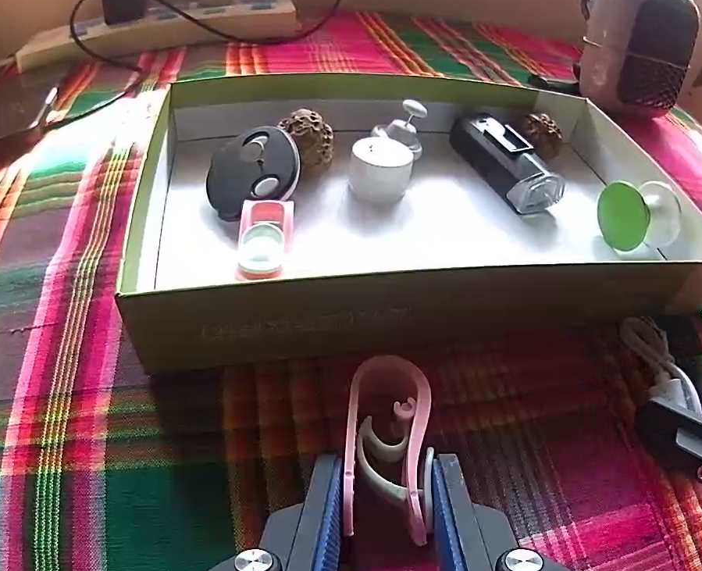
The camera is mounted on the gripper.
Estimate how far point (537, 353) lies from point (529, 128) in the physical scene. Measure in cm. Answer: 14.4 centimeters
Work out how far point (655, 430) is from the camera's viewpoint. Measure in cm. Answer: 13.1 centimeters
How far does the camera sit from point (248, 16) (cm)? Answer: 35.9 centimeters
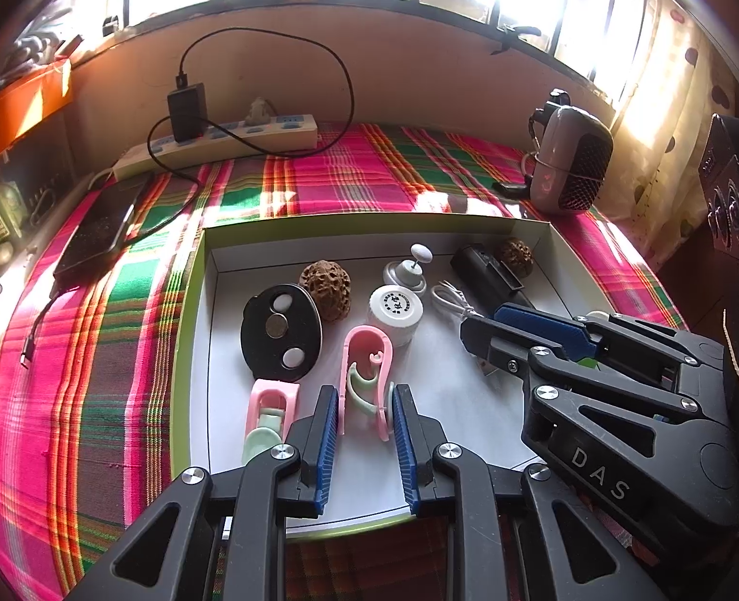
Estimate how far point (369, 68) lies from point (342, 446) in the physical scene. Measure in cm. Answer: 45.6 centimeters
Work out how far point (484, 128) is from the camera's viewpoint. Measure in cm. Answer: 44.0 centimeters
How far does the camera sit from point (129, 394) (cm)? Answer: 11.1 centimeters
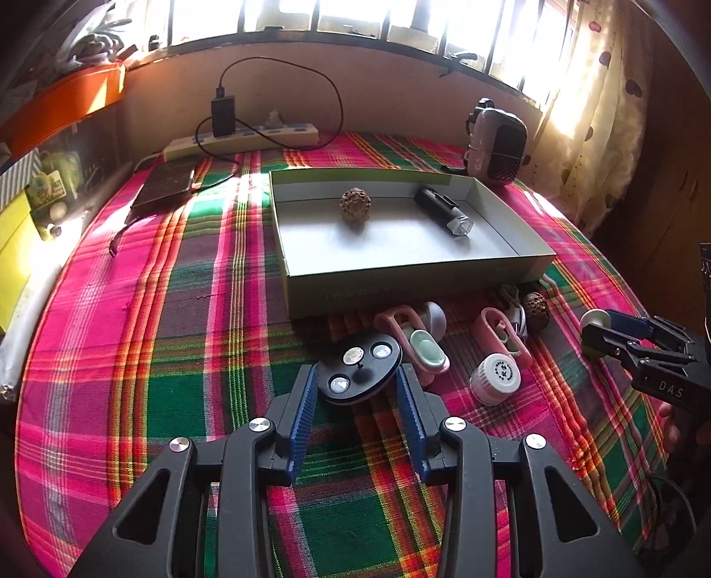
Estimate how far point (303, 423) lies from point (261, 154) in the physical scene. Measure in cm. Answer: 39.0 centimeters
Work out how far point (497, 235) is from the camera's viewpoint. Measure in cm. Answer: 27.0 centimeters
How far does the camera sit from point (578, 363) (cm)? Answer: 16.9 centimeters
